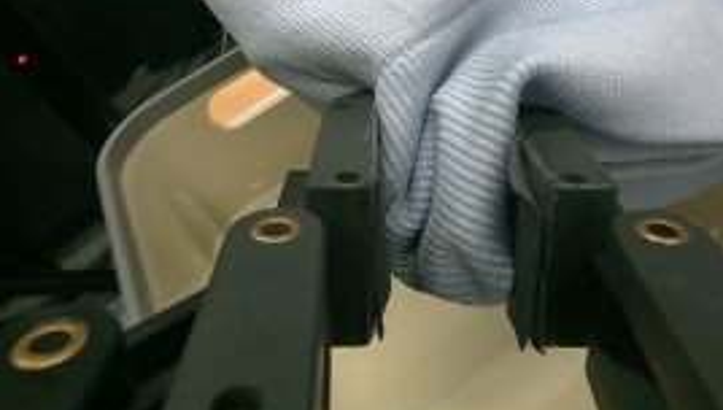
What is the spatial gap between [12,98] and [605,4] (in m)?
1.392

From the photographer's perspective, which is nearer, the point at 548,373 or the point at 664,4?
the point at 664,4

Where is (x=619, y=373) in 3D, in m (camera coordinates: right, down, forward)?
(0.034, 0.022, 0.076)

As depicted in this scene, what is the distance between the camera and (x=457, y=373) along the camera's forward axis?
236mm

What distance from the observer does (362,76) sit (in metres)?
0.102

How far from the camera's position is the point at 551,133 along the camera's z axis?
0.092 meters

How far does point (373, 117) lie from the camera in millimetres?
97

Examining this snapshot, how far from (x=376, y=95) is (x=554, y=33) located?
0.034 metres

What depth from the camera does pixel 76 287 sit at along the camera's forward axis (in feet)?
4.107

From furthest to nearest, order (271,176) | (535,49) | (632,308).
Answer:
1. (271,176)
2. (535,49)
3. (632,308)

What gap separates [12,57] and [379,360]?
127.0 centimetres

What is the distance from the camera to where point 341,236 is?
8.0 cm

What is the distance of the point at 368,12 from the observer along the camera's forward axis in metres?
0.099

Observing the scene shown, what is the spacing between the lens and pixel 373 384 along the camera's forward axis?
24.9cm

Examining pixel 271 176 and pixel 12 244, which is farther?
pixel 12 244

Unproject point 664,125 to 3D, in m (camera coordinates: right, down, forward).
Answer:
(0.054, -0.014, 0.099)

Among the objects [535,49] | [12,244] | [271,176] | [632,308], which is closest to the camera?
[632,308]

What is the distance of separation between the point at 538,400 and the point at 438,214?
0.146 m

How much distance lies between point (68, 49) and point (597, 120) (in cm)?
144.8

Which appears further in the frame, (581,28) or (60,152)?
(60,152)

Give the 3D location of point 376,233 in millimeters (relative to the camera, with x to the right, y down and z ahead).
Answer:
(2, 4, 84)

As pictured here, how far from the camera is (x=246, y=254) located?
70 mm

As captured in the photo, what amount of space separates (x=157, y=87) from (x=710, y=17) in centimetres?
200.4
